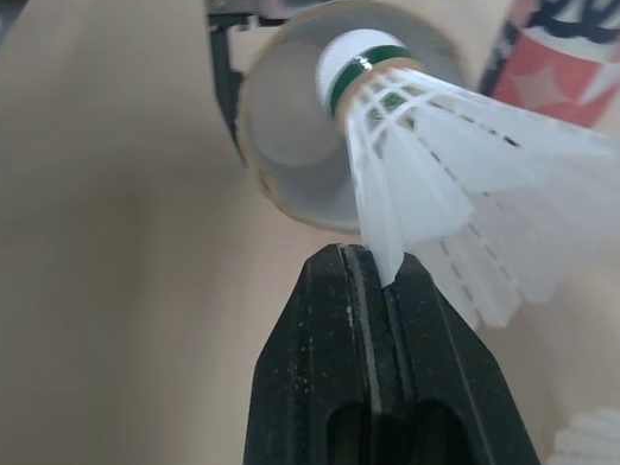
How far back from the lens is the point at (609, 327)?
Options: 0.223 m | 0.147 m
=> 0.223 m
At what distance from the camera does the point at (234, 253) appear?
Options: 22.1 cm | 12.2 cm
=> 22.1 cm
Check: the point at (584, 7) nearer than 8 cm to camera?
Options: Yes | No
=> No
